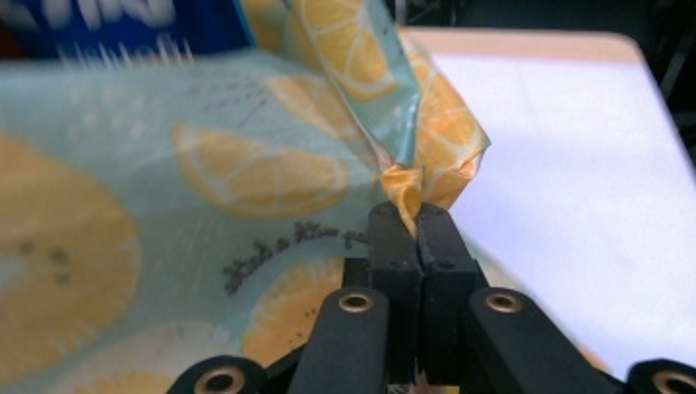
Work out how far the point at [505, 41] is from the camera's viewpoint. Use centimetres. 38.3cm
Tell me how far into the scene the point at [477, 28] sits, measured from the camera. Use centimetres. 86.2cm
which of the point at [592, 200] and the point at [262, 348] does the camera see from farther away the point at [592, 200]
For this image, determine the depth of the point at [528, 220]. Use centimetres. 22.2cm
